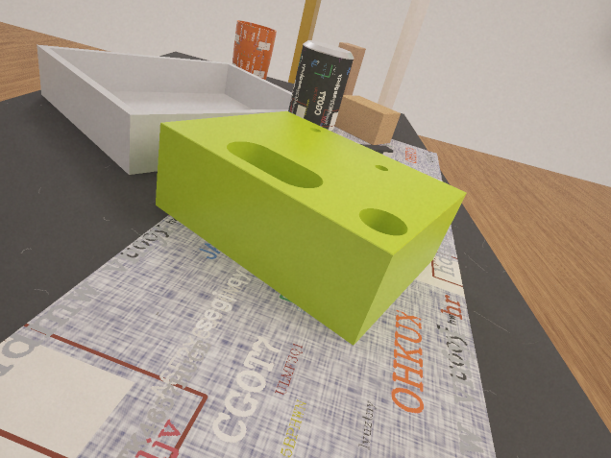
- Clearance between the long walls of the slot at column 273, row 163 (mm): 35
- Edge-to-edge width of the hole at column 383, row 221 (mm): 30
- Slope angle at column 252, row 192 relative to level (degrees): 90
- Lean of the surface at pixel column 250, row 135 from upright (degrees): 90
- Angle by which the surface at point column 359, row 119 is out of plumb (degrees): 0
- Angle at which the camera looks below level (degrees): 30
